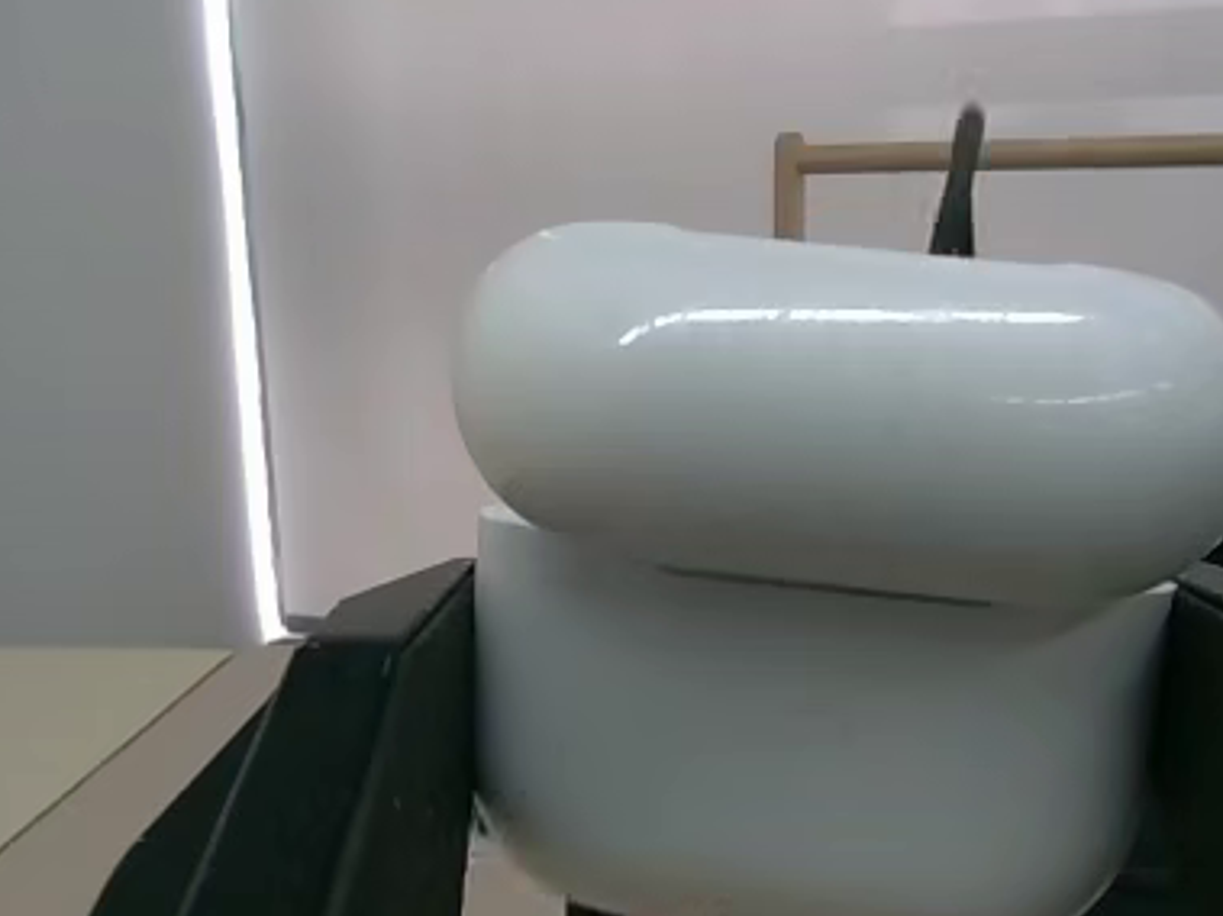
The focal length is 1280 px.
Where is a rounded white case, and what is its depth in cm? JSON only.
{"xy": [827, 633], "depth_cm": 9.0}
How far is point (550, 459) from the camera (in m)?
0.079
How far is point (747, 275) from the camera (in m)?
0.079
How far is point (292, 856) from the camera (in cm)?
6.5
